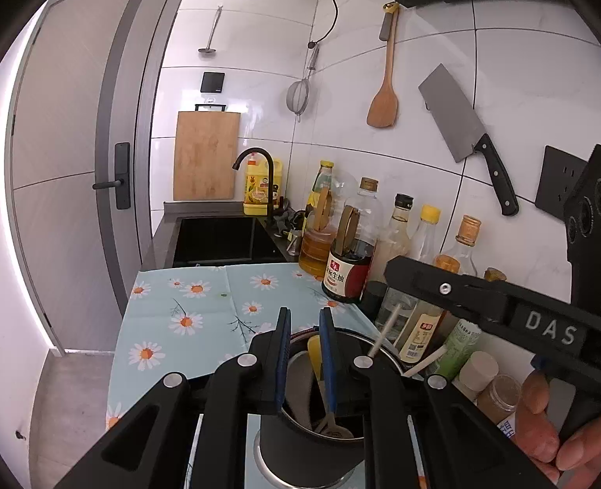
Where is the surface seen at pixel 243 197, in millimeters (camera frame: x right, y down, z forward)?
(-243, -202, 997)

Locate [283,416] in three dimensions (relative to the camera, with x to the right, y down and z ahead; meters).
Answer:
(-0.010, 0.097, 0.112)

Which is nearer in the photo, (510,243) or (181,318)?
(510,243)

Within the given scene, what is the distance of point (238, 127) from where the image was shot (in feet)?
2.829

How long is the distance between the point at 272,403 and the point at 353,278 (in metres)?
0.428

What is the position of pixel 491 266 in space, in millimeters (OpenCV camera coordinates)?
(285, 30, 276)

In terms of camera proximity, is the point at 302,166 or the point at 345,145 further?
the point at 302,166

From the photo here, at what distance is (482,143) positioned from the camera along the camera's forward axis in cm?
26.0

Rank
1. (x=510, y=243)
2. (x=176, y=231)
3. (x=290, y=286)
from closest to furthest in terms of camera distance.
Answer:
(x=510, y=243)
(x=290, y=286)
(x=176, y=231)

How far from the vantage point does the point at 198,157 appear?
846 mm

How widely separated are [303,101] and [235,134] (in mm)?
296

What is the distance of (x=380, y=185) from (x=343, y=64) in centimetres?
44.0

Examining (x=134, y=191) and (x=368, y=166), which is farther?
(x=134, y=191)

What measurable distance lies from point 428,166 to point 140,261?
1.144 metres

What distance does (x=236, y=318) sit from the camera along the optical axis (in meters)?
0.410

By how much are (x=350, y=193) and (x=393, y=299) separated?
24.6 cm

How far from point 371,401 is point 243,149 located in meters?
1.004

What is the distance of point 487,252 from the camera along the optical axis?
0.284 metres

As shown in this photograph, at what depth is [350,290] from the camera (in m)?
0.488

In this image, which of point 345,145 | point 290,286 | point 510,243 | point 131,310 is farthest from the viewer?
point 345,145

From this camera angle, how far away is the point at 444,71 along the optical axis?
28.8cm

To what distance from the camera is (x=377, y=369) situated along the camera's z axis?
7.4 cm

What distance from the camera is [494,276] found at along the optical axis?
234 mm
